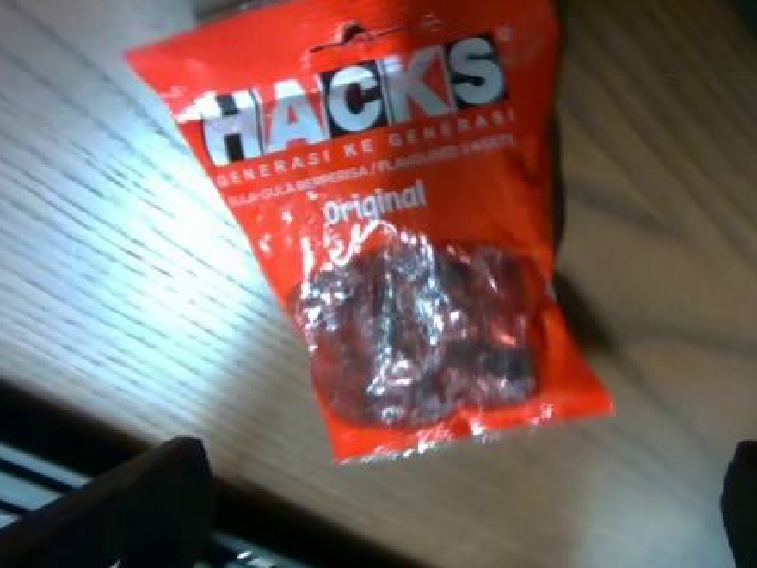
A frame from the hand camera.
Shift the hand to face the packet located at (356,97): how much over and up or down? No need to be exact. Spell it out.
three centimetres to the left, five centimetres up
How far would the fingers have to move in a straight line to touch the small dark sweet located at (413,315)? No need to be exact. Spell it out.
eight centimetres
Along the tool's pointing axis, how far past the tip is the packet located at (356,97)? No need to be exact. Spell it out.
nine centimetres
